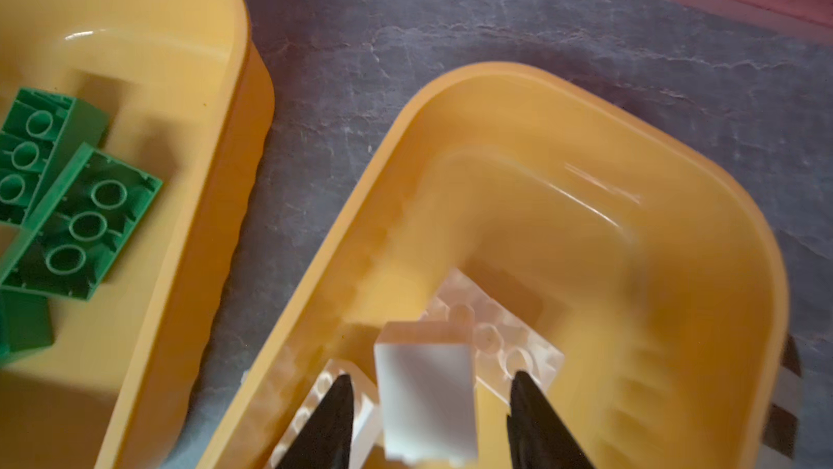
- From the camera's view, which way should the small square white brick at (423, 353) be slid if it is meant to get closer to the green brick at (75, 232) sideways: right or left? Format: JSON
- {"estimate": "left"}
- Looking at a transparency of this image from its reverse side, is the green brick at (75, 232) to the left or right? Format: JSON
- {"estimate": "right"}
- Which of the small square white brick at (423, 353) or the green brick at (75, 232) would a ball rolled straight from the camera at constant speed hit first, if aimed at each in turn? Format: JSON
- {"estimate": "the small square white brick"}
